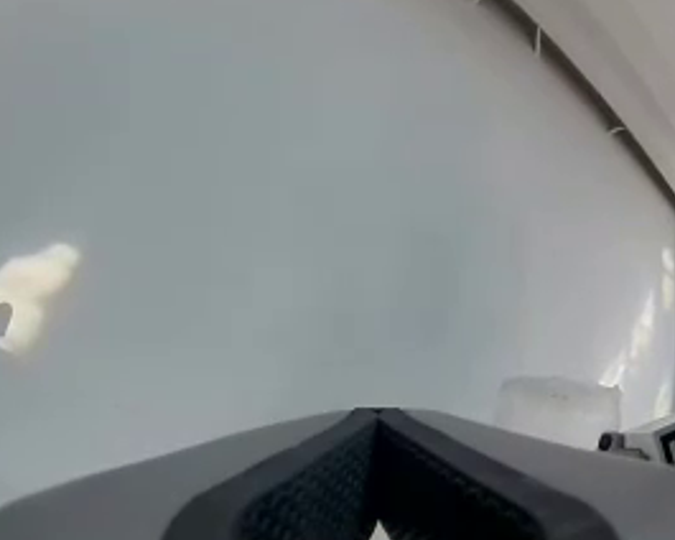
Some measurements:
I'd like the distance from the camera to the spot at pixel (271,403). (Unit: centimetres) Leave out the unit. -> 79.1
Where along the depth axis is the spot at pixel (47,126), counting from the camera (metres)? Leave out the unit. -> 0.634
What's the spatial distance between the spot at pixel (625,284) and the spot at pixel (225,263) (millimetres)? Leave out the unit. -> 1754
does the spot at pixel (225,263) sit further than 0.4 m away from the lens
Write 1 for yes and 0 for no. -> 1
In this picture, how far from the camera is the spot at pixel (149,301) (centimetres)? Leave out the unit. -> 70.7
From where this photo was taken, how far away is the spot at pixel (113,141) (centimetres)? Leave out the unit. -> 69.3
